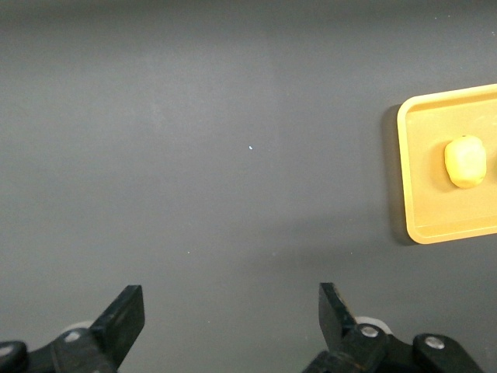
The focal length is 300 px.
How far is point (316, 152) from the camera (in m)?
0.546
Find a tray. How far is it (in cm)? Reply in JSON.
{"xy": [444, 211], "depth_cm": 56.0}
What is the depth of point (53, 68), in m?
0.519
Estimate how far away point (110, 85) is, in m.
0.524
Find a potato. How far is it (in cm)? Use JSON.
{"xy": [464, 153], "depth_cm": 50.6}
